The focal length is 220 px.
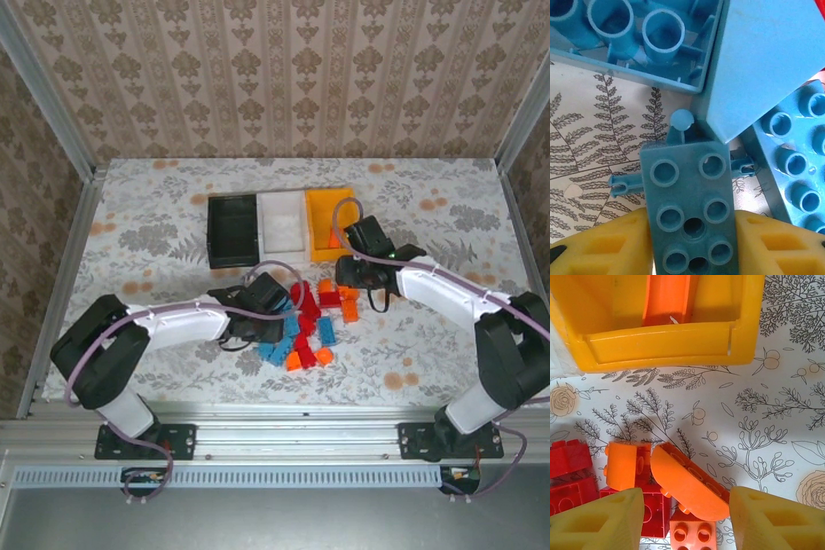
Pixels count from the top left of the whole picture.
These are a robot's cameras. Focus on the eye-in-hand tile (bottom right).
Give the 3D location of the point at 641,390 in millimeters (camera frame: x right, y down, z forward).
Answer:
(-38, -18, 182)

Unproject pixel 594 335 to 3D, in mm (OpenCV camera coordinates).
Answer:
(-59, -49, 140)

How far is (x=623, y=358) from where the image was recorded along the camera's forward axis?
148mm

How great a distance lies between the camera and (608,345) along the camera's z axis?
5.61 inches

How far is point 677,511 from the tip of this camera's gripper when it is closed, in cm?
7.7

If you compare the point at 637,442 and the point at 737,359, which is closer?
the point at 737,359

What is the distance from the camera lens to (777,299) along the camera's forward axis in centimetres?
17.0

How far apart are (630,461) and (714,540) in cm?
7.6

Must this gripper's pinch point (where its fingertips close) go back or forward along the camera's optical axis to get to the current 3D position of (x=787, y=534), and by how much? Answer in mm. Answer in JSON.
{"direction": "back", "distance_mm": 35}

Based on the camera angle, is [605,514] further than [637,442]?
No

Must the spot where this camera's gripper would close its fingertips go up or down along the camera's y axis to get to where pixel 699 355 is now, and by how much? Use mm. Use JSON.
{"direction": "up", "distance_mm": 72}

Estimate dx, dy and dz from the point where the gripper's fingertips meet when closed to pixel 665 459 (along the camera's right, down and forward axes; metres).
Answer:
(-0.014, -0.005, 0.050)

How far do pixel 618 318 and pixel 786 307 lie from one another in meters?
0.13

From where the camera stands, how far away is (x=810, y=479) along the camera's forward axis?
15.9 cm

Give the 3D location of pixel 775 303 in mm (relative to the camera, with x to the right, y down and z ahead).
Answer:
(68, -83, 170)

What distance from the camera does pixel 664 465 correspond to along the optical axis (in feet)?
0.47

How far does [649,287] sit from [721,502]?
15.2 centimetres

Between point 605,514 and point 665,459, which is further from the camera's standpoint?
point 665,459

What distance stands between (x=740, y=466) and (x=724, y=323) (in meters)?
0.10

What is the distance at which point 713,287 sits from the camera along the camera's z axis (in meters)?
0.18

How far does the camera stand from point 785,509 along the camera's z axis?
71 millimetres

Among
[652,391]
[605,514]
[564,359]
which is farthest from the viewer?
[652,391]

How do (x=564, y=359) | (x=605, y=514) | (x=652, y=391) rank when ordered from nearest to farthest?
(x=605, y=514)
(x=564, y=359)
(x=652, y=391)

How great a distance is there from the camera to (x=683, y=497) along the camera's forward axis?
0.14 metres

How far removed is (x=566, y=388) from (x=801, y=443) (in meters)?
0.20

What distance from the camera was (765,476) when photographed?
0.16 meters

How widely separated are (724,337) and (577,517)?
0.12 m
